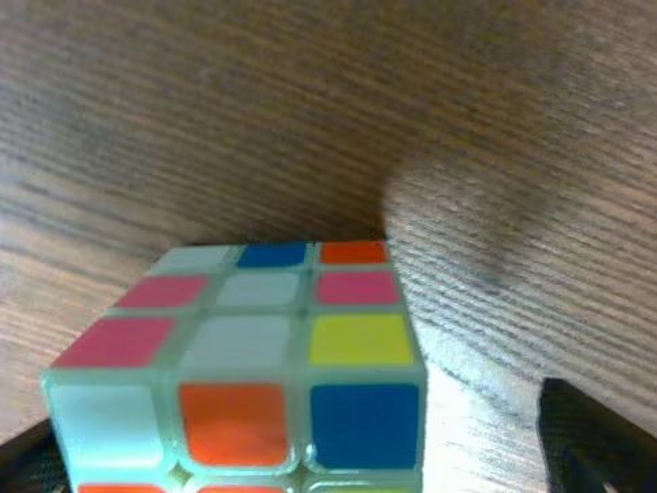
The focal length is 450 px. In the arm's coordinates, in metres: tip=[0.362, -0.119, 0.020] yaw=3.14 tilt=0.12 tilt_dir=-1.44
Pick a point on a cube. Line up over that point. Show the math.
Cube: at (245, 371)
Going straight down, the gripper lands at: (323, 337)
Error right in the image ≈ -0.010 m
Error up in the image ≈ 0.026 m (measured in the arm's xy plane; from this camera angle, the point appears below the landing spot)
Image right, in the arm's axes = (cos(yaw), sin(yaw)) = (cos(3.14), sin(3.14)) = (-1.000, 0.002)
Image up, in the arm's axes = (-sin(yaw), cos(yaw)) = (-0.002, -1.000)
Move = error right × image right + error up × image up = -0.010 × (-1.000, 0.002) + 0.026 × (-0.002, -1.000) = (0.010, -0.026) m
Goal = tip + move = (0.362, -0.119) + (0.010, -0.026) = (0.372, -0.145) m
Length of the move = √(0.010² + (-0.026)²) = 0.028 m
Lined up to begin with (within 0.02 m)? 0.028 ≥ 0.02, so no
